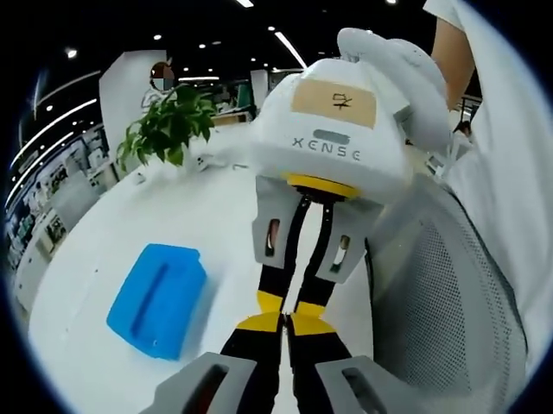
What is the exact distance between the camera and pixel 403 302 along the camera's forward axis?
0.186 meters

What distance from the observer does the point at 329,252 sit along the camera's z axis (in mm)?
116

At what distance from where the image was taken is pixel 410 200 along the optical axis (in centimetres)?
23.3

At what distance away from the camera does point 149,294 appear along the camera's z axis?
8.86 inches

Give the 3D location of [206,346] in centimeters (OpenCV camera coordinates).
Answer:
(-10.3, 16.1, 18.1)

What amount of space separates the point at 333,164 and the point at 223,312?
246 mm

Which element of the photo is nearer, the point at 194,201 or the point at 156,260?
the point at 156,260

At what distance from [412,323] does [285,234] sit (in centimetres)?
19.2

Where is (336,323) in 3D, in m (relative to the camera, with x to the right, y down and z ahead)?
(0.065, 0.130, 0.205)

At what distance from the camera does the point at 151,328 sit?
184 mm

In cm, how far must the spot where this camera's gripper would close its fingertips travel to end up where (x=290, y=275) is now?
2.4

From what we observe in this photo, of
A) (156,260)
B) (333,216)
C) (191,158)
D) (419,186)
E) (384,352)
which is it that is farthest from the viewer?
(191,158)

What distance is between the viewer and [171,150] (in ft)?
1.527

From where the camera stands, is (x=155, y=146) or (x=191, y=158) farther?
(x=191, y=158)

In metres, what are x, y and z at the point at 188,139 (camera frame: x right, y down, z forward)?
(-0.322, -0.278, 0.496)

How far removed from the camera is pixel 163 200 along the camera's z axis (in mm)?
460

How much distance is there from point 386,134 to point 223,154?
78.5 centimetres

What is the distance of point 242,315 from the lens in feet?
0.720

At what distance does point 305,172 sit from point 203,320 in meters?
0.250

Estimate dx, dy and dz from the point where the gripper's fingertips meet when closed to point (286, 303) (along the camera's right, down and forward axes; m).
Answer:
(-0.003, 0.051, 0.118)

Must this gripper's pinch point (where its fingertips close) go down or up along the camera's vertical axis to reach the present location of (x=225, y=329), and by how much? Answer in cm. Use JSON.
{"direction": "down", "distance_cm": 8.3}

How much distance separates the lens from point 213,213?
396mm

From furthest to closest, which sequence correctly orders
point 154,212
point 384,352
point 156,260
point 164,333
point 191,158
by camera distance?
point 191,158
point 154,212
point 156,260
point 384,352
point 164,333

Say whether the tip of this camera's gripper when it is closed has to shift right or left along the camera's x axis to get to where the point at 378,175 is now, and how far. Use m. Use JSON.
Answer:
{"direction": "right", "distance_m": 0.021}

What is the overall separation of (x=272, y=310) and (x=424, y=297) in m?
0.177

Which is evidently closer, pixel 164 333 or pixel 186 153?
pixel 164 333

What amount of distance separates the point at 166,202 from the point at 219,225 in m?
0.239
